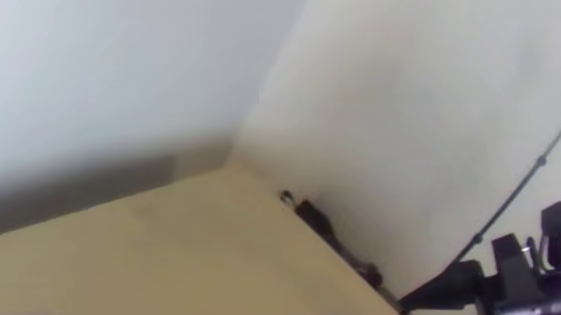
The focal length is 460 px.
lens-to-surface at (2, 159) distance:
0.70 meters.
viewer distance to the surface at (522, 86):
1.64 meters.
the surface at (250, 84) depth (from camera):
1.19 meters.
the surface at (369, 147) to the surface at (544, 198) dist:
0.81 meters.
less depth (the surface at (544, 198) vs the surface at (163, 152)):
The surface at (163, 152).
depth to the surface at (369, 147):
2.04 meters.
